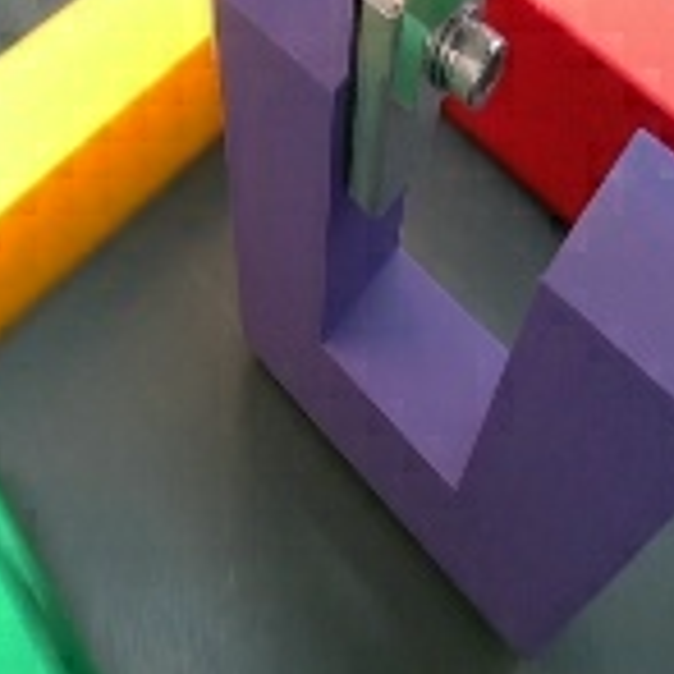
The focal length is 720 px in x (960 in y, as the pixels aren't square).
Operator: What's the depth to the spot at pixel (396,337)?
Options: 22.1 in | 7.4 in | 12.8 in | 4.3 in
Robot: 7.4 in
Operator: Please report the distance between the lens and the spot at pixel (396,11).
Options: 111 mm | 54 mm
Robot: 111 mm
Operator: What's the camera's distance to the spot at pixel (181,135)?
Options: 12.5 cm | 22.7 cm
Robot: 22.7 cm
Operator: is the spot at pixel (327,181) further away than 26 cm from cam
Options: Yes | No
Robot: No
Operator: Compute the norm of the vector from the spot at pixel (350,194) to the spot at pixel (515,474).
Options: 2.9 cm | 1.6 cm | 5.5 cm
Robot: 5.5 cm
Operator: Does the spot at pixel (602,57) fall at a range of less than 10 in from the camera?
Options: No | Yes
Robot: Yes
